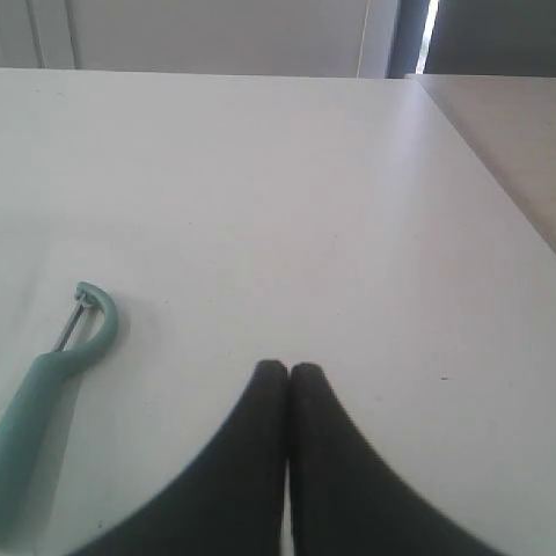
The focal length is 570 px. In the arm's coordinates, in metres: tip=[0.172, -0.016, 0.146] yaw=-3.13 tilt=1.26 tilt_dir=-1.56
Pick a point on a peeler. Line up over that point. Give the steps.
Peeler: pixel (30, 421)
Spot straight below the gripper: below the picture
Offset right in the picture ≈ -0.115 m
Offset up in the picture ≈ 0.087 m
Picture right, in the arm's axes = (cos(yaw), sin(yaw)) = (cos(-3.13), sin(-3.13)) = (-1.000, -0.012)
Picture up, in the arm's axes = (-sin(yaw), cos(yaw)) = (0.012, -1.000)
Move = offset right · picture right + offset up · picture up = -0.115 · (-1.000, -0.012) + 0.087 · (0.012, -1.000) = (0.116, -0.086) m
Goal = tip + move = (0.172, -0.016) + (0.116, -0.086) = (0.288, -0.102) m
Length of the move = √(0.116² + (-0.086)²) = 0.144 m
Already lined up (within 0.02 m)? 0.144 ≥ 0.02, so no
